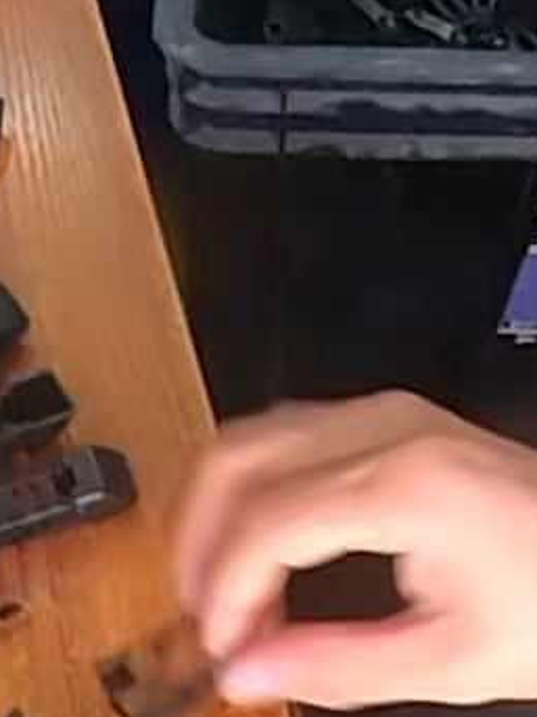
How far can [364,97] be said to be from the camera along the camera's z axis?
440 mm

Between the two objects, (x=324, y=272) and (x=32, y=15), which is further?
(x=324, y=272)

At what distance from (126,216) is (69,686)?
0.161 meters

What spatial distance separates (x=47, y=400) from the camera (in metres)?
0.352

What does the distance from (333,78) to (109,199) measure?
0.315 feet

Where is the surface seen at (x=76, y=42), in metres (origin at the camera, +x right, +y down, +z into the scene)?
(-0.077, -0.126, 0.454)

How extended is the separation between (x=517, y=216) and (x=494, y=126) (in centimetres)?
5.9

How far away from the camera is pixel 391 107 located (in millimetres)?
443

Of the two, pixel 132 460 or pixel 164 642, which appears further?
pixel 132 460

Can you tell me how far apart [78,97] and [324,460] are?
0.703ft

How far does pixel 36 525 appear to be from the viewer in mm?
334

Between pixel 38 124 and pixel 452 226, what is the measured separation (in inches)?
7.35

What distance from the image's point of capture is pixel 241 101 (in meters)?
0.442

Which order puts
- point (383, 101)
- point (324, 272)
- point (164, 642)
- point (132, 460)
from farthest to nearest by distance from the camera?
point (324, 272), point (383, 101), point (132, 460), point (164, 642)

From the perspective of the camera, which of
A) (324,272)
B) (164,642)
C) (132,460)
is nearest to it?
(164,642)

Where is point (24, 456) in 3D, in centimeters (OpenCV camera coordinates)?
(-7.4, 2.9, 35.1)

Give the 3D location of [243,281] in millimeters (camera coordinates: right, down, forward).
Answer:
(-12, -36, 547)

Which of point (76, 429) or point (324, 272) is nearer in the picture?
point (76, 429)

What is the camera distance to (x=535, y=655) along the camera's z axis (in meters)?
0.276

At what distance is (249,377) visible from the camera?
1.978ft

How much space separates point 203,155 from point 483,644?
247 millimetres

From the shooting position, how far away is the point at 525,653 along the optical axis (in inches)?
10.83

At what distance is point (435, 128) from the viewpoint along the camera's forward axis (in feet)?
1.493
